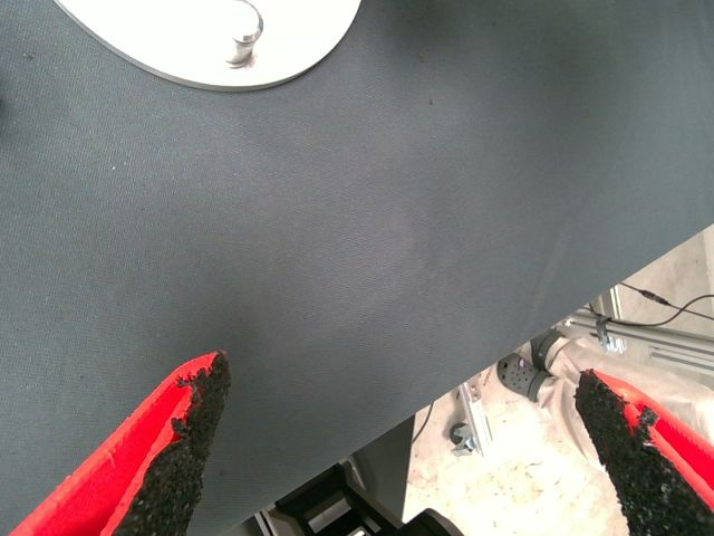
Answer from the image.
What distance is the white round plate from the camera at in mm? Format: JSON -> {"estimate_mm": 157}
